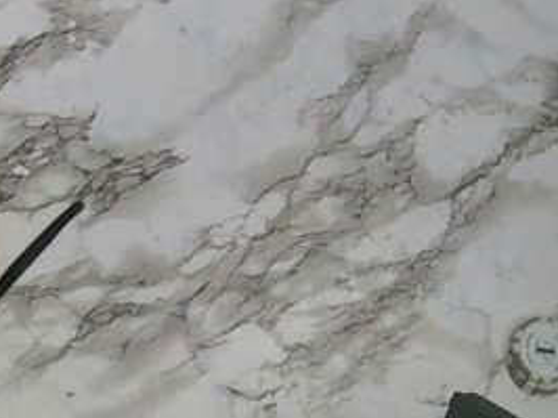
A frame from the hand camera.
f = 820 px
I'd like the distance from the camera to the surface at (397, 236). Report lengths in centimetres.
Roughly 49.5 cm from the viewpoint.

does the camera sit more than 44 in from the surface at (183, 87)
No.

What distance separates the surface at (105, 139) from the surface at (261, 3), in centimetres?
They're about 13.4 cm apart.

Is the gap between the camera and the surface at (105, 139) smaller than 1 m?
Yes.

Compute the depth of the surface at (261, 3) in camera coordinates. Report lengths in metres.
It's about 0.522 m away.

